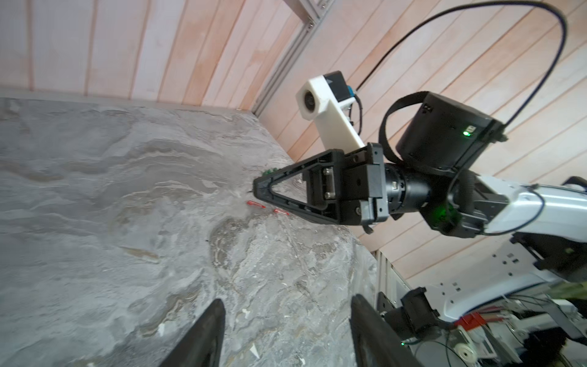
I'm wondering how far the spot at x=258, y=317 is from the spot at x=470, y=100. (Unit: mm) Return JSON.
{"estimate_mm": 783}
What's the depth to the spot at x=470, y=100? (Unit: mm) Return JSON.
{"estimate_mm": 606}
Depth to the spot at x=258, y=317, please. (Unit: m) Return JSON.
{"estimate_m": 0.334}
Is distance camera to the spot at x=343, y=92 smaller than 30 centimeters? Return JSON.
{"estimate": true}
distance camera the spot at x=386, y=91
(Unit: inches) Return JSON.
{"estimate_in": 27.0}
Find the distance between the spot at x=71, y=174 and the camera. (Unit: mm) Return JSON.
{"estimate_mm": 284}
